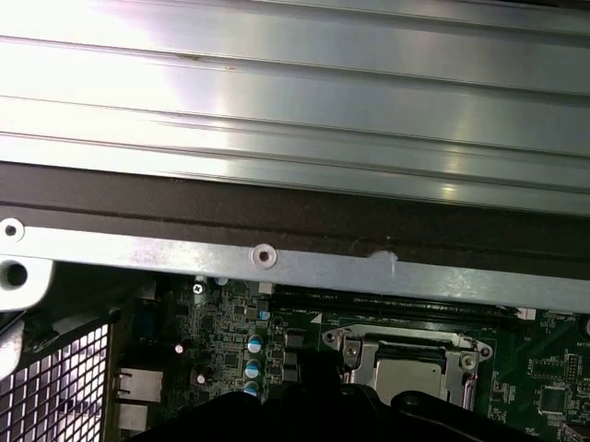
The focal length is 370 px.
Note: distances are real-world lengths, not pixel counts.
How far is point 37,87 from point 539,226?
285mm

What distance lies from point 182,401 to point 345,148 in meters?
0.188

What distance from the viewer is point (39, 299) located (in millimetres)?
74

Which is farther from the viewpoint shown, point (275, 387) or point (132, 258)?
point (275, 387)

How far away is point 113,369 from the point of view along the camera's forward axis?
0.621ft

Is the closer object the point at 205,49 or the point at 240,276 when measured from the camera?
the point at 240,276

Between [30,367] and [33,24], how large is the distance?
0.216 meters

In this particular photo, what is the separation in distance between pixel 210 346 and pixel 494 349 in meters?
0.173

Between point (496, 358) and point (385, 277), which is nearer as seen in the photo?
point (385, 277)

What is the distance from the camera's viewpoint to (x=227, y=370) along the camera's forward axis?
221 mm

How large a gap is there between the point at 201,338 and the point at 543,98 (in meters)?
0.262

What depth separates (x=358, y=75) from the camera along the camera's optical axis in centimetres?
23.1

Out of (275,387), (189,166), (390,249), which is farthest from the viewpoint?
(189,166)

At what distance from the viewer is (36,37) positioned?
0.231 metres

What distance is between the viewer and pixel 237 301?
0.221 m

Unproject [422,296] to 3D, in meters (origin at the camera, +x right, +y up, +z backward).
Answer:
(0.025, -0.014, -0.072)

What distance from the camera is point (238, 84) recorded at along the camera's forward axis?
0.767ft

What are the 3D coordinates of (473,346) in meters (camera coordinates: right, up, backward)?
(0.107, -0.073, -0.217)

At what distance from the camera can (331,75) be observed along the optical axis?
0.231 m

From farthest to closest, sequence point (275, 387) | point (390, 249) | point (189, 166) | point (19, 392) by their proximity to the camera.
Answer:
1. point (189, 166)
2. point (275, 387)
3. point (19, 392)
4. point (390, 249)

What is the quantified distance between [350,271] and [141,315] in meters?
0.177

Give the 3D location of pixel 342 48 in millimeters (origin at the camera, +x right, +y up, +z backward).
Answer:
(30, 113, -229)

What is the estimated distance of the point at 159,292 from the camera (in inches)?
8.03
